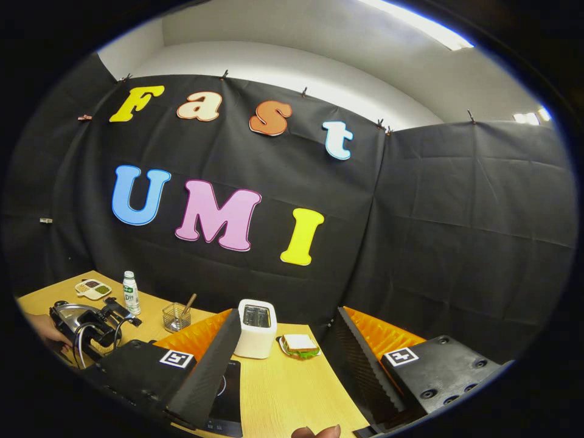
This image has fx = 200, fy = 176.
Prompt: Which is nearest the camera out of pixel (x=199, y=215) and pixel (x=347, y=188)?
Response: pixel (x=199, y=215)

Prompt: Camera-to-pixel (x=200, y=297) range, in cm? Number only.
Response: 83.6

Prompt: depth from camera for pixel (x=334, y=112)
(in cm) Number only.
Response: 113.0

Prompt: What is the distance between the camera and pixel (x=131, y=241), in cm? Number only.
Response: 74.0

